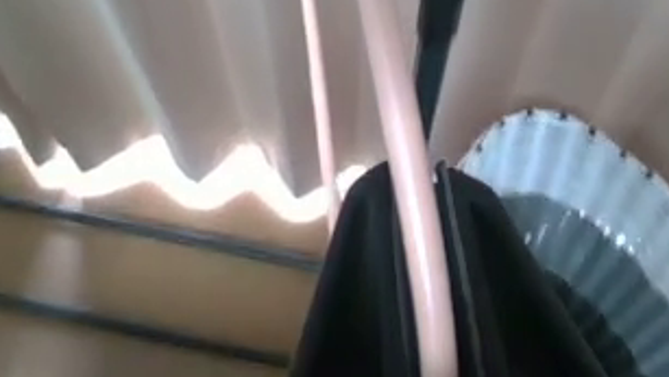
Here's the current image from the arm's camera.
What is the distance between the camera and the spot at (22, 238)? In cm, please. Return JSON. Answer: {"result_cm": 108.9}
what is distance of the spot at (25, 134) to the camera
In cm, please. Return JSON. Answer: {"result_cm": 103.7}
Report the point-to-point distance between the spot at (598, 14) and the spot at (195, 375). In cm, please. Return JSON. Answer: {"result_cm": 70.9}
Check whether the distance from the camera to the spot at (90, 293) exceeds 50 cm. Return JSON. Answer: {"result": true}
